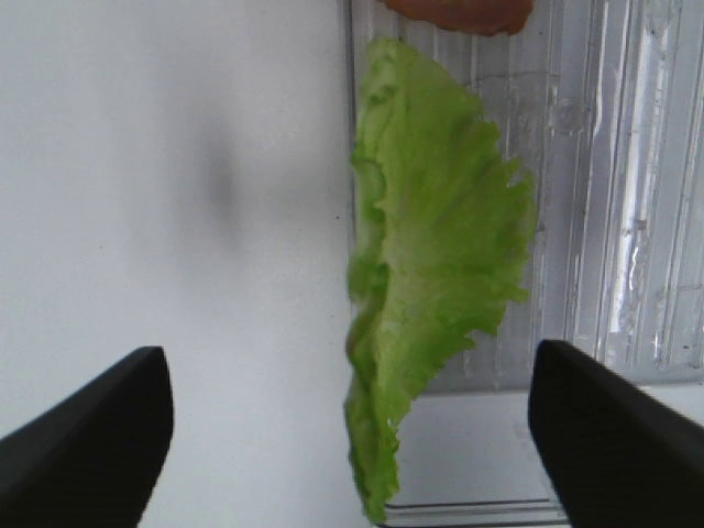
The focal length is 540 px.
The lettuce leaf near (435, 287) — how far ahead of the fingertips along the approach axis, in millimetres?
Around 49 mm
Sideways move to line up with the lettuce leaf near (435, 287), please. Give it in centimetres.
Right 2.7 cm
